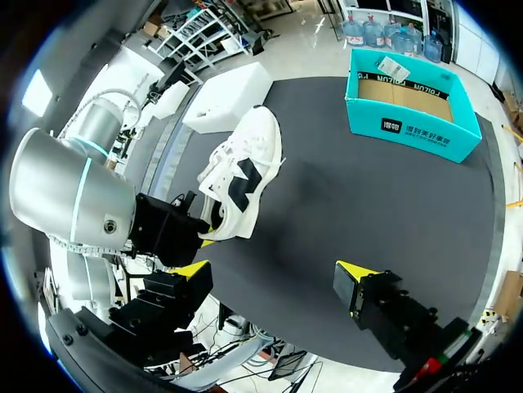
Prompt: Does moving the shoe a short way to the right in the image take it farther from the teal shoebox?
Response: No

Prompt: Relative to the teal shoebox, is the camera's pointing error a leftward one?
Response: Yes

